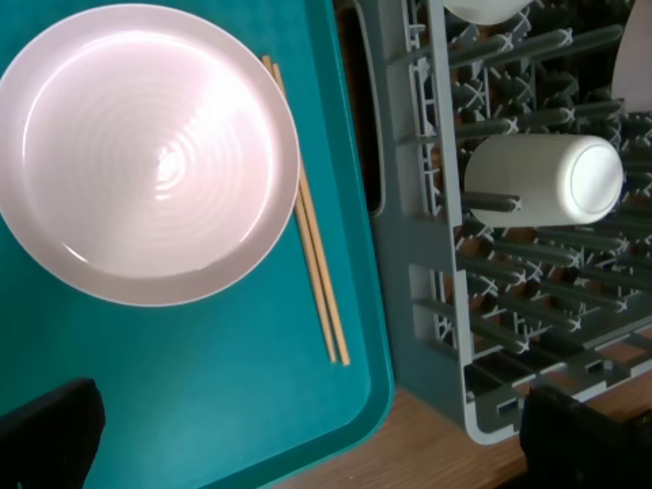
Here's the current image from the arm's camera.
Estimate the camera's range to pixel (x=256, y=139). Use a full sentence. Looking through the camera, pixel (x=256, y=139) is about 311 mm away.
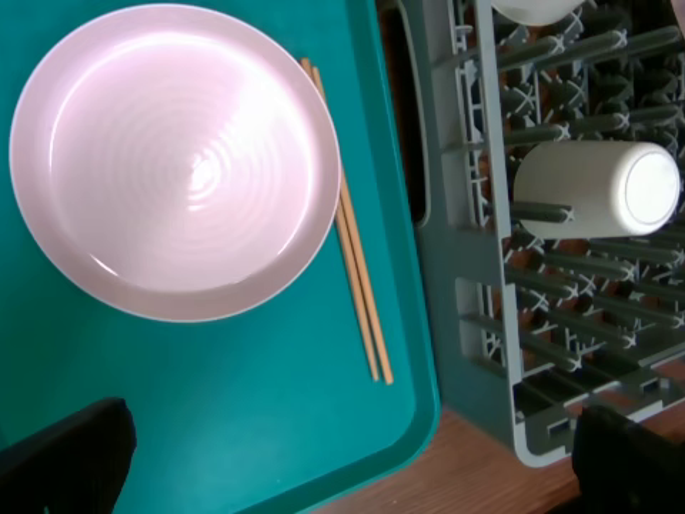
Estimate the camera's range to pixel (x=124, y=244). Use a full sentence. Looking through the camera, pixel (x=124, y=244) is about 287 mm away.
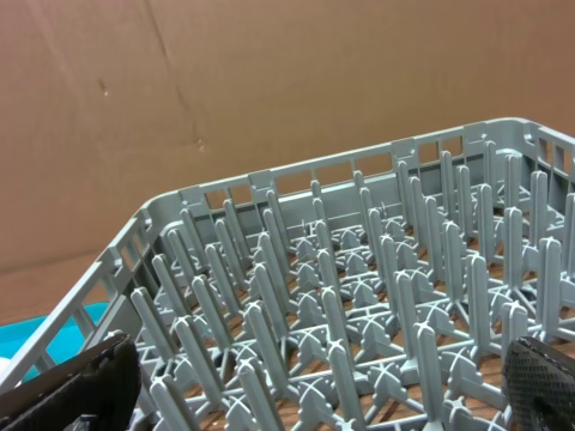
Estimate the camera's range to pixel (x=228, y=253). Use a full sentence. Looking through the camera, pixel (x=228, y=253) is about 463 mm away.
